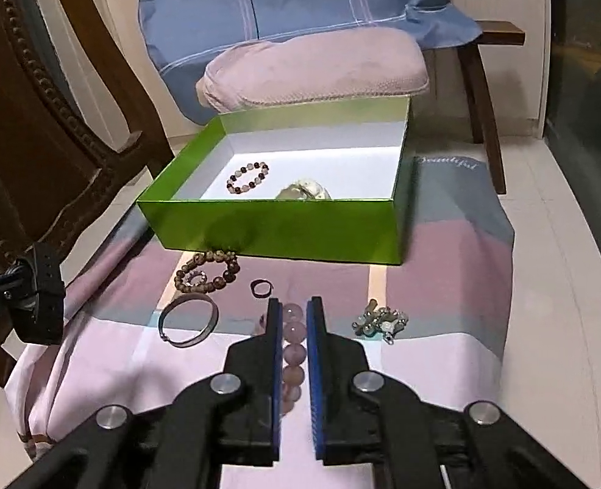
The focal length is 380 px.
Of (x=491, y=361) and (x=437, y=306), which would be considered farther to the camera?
(x=437, y=306)

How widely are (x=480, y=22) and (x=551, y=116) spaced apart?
44.7 cm

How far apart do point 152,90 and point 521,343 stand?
4.864 feet

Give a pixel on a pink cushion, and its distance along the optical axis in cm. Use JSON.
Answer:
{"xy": [315, 68], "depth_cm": 53.9}

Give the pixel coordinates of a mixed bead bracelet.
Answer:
(249,176)

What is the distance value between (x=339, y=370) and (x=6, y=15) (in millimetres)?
465

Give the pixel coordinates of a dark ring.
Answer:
(261,286)

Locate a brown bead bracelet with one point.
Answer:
(208, 273)

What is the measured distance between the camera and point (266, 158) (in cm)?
51.0

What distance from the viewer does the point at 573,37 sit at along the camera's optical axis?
753mm

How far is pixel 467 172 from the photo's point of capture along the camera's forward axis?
0.399m

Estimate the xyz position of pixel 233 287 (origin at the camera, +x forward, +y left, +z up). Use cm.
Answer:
(35.3, 6.3, -4.1)

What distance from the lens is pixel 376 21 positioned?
35.58 inches

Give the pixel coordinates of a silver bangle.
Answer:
[188,318]

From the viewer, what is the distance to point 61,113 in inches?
13.63

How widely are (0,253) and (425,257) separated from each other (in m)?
0.404

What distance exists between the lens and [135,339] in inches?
12.91

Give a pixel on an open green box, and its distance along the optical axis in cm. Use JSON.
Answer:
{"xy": [272, 227], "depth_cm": 33.4}

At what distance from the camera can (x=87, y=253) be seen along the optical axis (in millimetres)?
436

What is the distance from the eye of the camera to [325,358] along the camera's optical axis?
0.299 ft

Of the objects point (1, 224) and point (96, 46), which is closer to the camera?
point (1, 224)

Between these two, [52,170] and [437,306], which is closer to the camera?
[437,306]

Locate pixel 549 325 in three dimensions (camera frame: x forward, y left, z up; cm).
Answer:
(65.2, -52.2, -18.1)
